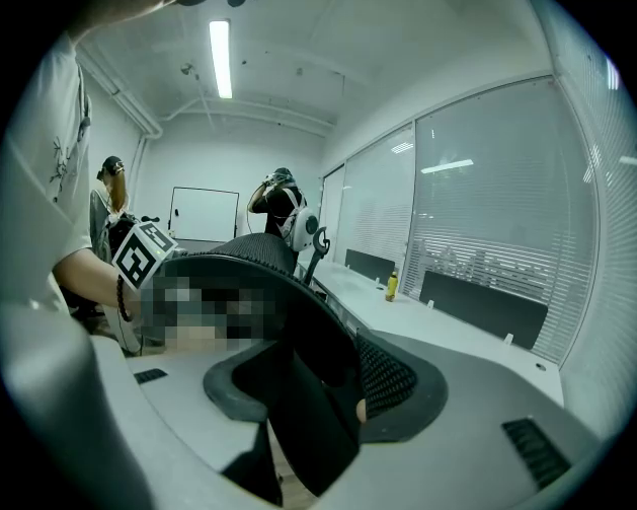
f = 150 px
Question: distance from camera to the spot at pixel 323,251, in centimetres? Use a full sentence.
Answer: Looking through the camera, the spot at pixel 323,251 is about 108.4 cm away.

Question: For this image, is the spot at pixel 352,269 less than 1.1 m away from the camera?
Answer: Nope

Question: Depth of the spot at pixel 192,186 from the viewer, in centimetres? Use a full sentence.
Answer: The spot at pixel 192,186 appears at a camera distance of 234.9 cm.

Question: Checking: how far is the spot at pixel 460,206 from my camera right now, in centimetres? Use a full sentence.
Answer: Along the camera's viewing axis, the spot at pixel 460,206 is 76.6 cm out.

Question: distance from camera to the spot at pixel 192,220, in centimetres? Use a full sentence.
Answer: The distance between the lens and the spot at pixel 192,220 is 221.8 cm.

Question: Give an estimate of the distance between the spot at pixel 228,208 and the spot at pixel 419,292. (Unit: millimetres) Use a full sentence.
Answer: A straight line from the spot at pixel 228,208 to the spot at pixel 419,292 would be 2951 mm long.

